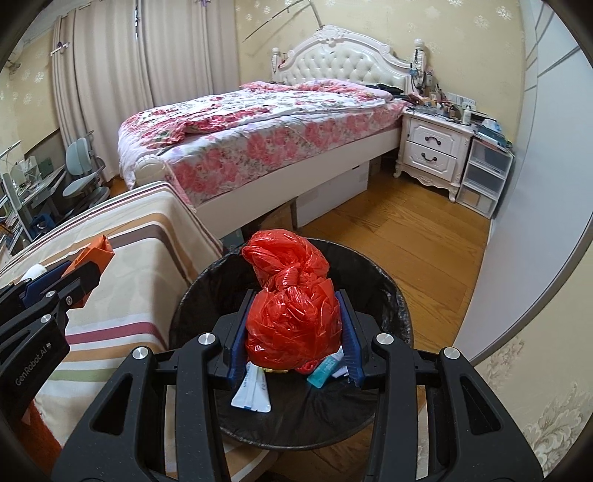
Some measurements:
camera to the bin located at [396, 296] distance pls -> Roughly 0.237 m from the viewpoint.
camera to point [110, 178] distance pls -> Roughly 2.015 m from the viewpoint.
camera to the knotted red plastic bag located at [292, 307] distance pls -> Roughly 0.087 m from the viewpoint.
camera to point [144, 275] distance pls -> Roughly 0.194 m from the viewpoint.
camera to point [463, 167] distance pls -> Roughly 1.207 m from the viewpoint.
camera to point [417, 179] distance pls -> Roughly 1.517 m from the viewpoint.
